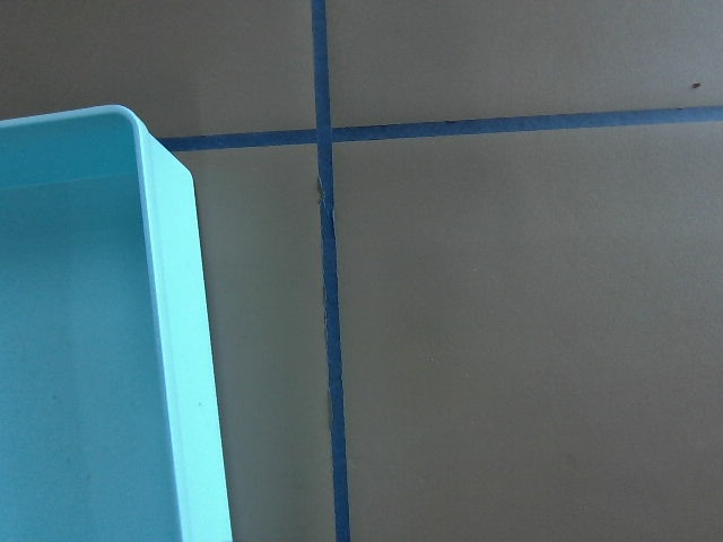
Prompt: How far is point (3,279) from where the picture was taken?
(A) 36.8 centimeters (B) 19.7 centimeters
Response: A

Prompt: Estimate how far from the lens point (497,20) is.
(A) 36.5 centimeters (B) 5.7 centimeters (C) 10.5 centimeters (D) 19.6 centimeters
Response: A

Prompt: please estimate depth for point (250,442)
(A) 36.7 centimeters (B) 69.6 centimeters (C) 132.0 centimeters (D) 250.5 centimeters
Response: A

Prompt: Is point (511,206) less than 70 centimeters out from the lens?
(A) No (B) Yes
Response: B

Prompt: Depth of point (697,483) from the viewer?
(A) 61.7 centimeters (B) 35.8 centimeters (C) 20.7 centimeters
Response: B

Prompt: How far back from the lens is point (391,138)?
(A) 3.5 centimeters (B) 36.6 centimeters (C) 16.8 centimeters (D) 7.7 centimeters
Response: B

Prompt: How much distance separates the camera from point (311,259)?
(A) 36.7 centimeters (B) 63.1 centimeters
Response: A

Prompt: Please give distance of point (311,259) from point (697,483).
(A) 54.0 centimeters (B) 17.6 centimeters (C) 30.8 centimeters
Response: C

